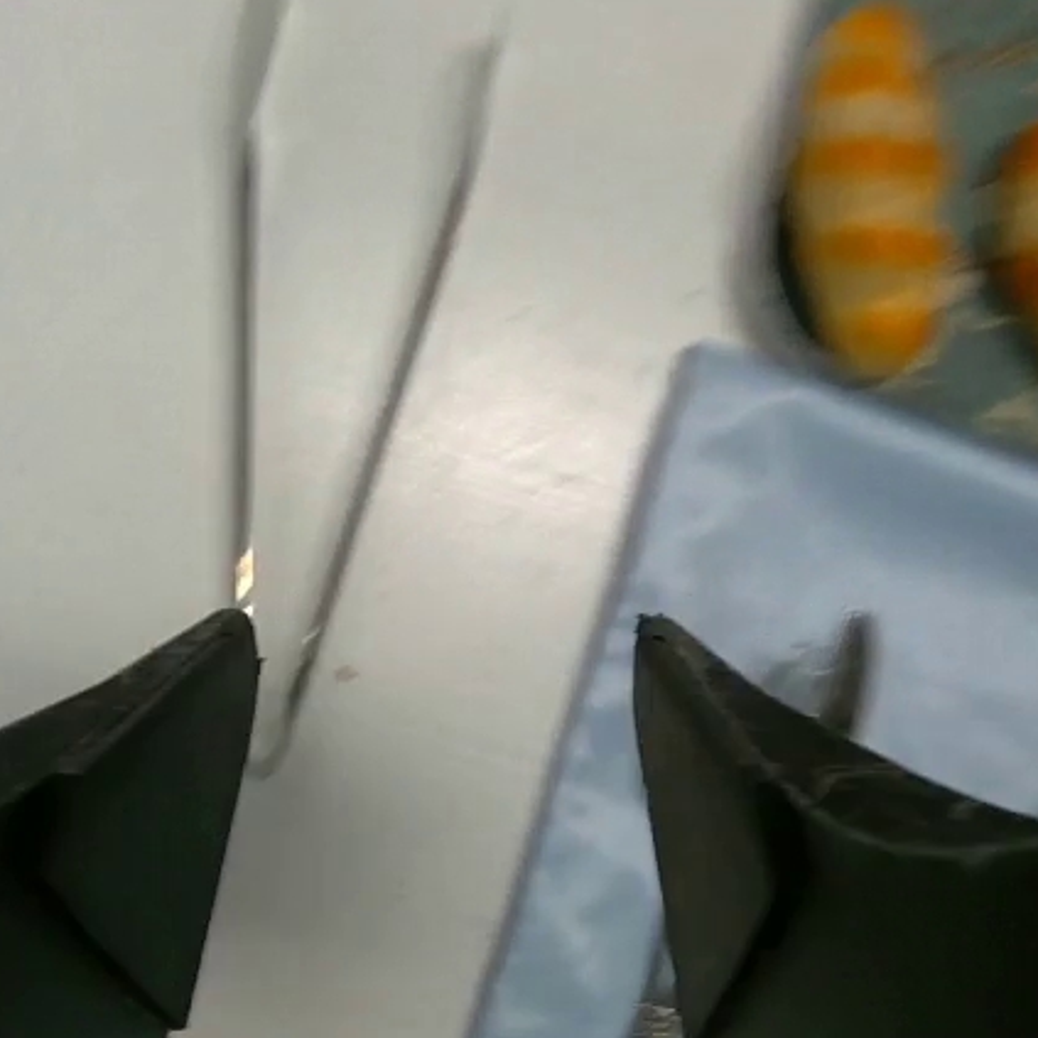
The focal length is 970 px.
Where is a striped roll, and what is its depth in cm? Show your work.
Position in the image: (869, 187)
Opposite edges: (851, 11), (884, 380)
Apparent span = sqrt((884 - 851)^2 + (380 - 11)^2) = 370 px
Actual span ≈ 12.8 cm
Depth = focal length * actual span / apparent span = 970 * 12.8 / 370 = 33.6 cm
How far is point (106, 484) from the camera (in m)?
0.32
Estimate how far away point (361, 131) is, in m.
0.33
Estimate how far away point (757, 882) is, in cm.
7.7
